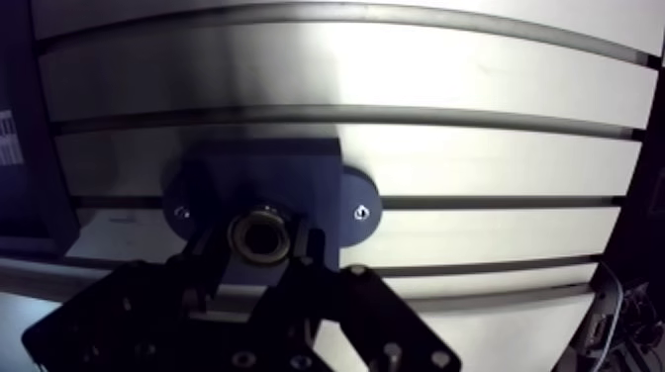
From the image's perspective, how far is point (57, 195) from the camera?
18.7cm

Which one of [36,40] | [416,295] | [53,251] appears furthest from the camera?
[416,295]

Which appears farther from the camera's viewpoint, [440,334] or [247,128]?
[440,334]

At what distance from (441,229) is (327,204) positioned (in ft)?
0.26

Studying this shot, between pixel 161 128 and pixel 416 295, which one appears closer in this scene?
pixel 161 128

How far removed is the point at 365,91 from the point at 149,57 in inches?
4.27

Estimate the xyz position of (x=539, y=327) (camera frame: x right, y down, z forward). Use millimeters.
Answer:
(163, 102, 248)

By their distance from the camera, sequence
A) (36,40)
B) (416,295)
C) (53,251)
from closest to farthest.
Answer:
(36,40)
(53,251)
(416,295)

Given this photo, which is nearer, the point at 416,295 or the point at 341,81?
the point at 341,81

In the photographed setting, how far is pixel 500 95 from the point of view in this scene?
176mm

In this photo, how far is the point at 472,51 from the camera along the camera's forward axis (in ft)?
0.55

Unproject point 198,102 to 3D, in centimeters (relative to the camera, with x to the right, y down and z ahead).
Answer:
(-6.5, -4.7, 17.7)

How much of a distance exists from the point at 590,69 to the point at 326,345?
245 mm

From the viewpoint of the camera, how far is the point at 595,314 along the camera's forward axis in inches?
9.81

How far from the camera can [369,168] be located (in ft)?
0.64

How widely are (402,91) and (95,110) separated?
163 mm

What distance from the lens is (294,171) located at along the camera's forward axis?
170 millimetres

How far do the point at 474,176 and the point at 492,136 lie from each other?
0.03 metres

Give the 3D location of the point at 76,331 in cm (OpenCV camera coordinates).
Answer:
(-7.7, 4.2, 9.2)

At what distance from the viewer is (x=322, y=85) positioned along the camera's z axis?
6.87 inches

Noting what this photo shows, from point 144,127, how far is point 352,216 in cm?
12.1

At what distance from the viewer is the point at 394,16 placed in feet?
0.54

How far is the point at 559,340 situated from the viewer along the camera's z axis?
25.8cm
